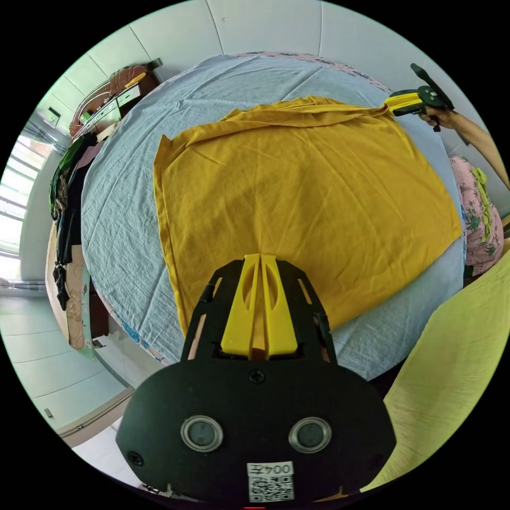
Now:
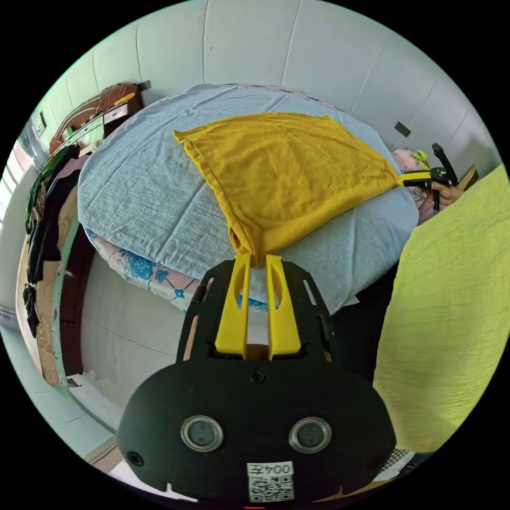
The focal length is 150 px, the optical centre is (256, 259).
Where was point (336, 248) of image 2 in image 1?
hidden
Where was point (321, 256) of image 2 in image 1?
hidden
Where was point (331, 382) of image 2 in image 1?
on the gripper
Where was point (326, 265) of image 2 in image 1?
hidden
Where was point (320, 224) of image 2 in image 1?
hidden
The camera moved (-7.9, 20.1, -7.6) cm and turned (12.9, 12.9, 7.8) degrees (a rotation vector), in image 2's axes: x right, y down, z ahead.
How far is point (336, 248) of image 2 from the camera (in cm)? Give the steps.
Match in image 1: hidden, so can't triangulate
Estimated depth ≈ 23.0 cm
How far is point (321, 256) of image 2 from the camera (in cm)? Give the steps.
Match in image 1: hidden, so can't triangulate
Estimated depth ≈ 22.2 cm
